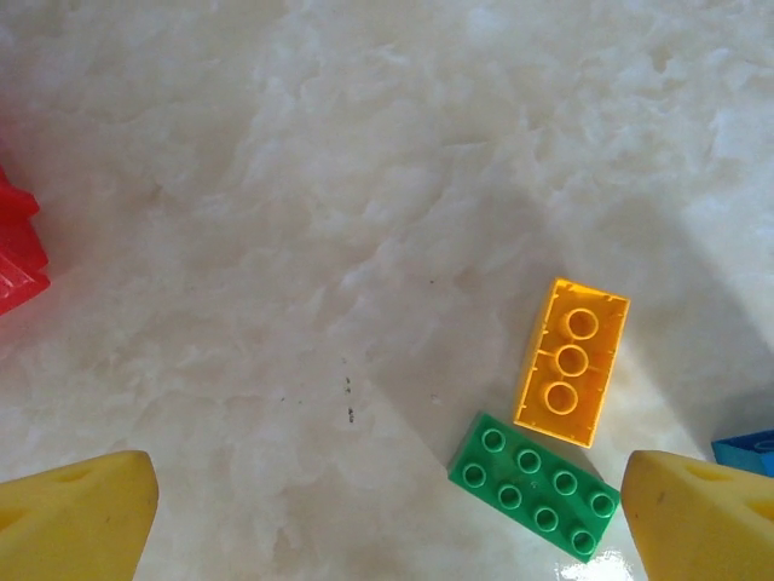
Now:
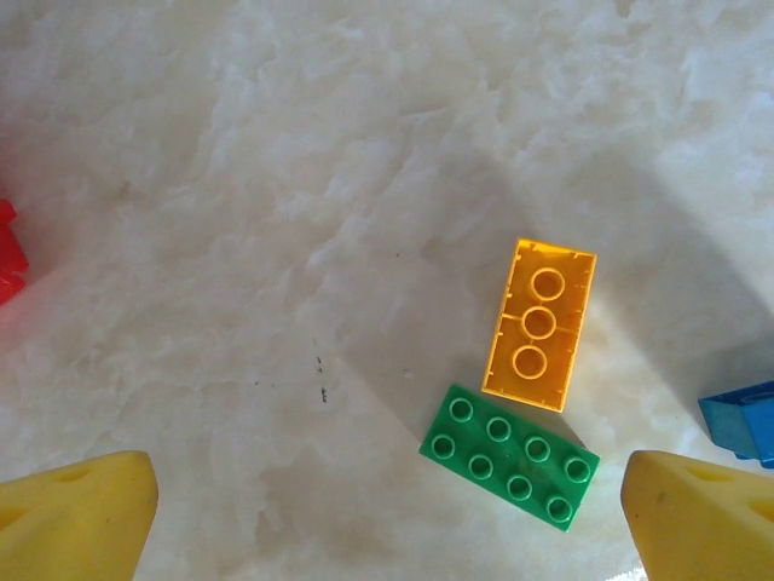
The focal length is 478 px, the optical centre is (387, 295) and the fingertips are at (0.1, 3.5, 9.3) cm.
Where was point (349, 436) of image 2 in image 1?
[375, 457]
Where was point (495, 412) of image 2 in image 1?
[525, 444]
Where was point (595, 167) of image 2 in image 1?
[626, 213]
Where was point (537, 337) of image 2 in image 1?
[569, 374]
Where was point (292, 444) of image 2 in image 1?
[315, 463]
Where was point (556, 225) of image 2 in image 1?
[588, 266]
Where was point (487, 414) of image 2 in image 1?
[517, 446]
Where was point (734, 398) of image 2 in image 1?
[747, 444]
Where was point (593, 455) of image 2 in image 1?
[614, 490]
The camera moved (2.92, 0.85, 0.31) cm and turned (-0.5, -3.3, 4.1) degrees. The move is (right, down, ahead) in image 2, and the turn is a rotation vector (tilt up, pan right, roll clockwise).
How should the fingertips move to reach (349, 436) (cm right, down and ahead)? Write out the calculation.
In image 1: (375, 457)
Lens distortion: small
Corrected for the turn = (375, 457) rotated by (0.5, 3.3, -4.1) degrees = (414, 452)
Disparity in x = 414 − 349 = 65 px
Pixels from centre = 414 − 387 = 27 px
Depth = (focal length × move right − pixels from centre × move ahead) / disparity = (478 × 2.92 − 27 × 0.31) / 65 = (1395.76 − 8.37) / 65 = 1387.39 / 65 = 21.3 cm
Right of the camera = (x − centre x) × depth / focal length = (349 − 387) × 21.3 / 478 = -1.7 cm
Down from the camera = (y − centre y) × depth / focal length = (436 − 295) × 21.3 / 478 = 6.3 cm
Offset = (right, down, depth) − fingertips = (-1.7, 6.3, 21.3) − (0.1, 3.5, 9.3) = (-1.8, 2.8, 12.0) cm
Would closing now pinch that exact spot? no
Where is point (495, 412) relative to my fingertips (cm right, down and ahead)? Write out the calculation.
In image 1: (525, 444)
Lens distortion: small
Corrected for the turn = (525, 444) rotated by (0.5, 3.3, -4.1) degrees = (565, 431)
Disparity in x = 565 − 495 = 70 px
Pixels from centre = 565 − 387 = 178 px
Depth = (focal length × move right − pixels from centre × move ahead) / disparity = (478 × 2.92 − 178 × 0.31) / 70 = (1395.76 − 55.18) / 70 = 1340.58 / 70 = 19.2 cm
Right of the camera = (x − centre x) × depth / focal length = (495 − 387) × 19.2 / 478 = 4.3 cm
Down from the camera = (y − centre y) × depth / focal length = (412 − 295) × 19.2 / 478 = 4.7 cm
Offset = (right, down, depth) − fingertips = (4.3, 4.7, 19.2) − (0.1, 3.5, 9.3) = (4.2, 1.2, 9.9) cm
Would closing now pinch that exact spot? no
